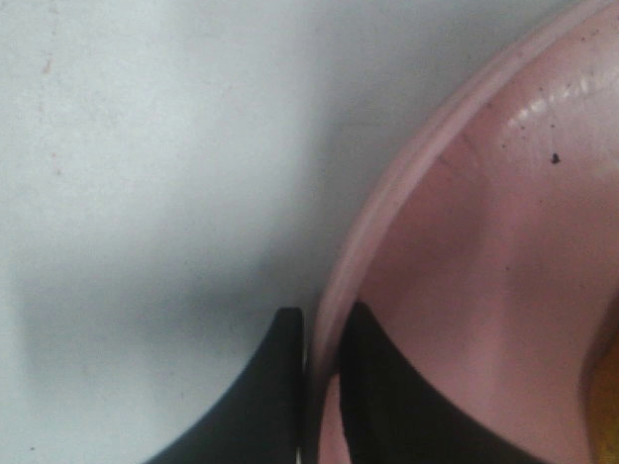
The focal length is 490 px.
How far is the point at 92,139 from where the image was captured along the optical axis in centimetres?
10.9

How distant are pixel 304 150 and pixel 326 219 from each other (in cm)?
1.8

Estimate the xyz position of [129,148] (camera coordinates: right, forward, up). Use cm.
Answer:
(-4.0, 11.0, 1.9)

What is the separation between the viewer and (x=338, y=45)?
4.32 inches

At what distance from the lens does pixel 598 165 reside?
119 mm

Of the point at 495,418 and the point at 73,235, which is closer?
the point at 73,235

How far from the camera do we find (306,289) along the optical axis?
127 millimetres

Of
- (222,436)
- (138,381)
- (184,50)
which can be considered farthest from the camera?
(138,381)

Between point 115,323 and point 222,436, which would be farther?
point 115,323

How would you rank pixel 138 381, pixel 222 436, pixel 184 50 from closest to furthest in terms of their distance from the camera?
1. pixel 222 436
2. pixel 184 50
3. pixel 138 381

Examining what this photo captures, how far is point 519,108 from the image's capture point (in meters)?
0.114

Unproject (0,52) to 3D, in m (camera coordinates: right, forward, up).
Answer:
(-0.063, 0.101, 0.037)

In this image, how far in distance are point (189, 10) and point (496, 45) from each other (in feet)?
0.230

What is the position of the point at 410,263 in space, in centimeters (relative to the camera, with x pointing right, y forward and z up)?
(2.5, 12.1, -0.8)

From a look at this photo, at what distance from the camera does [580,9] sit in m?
0.113

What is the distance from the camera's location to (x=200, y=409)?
0.437ft

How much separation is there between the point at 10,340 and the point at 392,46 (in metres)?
0.113

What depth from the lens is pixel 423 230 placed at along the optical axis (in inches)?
4.69

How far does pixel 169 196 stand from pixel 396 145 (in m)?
0.055

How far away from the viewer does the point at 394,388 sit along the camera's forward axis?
0.081 metres

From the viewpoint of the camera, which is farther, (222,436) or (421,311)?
(421,311)

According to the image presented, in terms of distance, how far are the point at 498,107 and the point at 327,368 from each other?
71mm
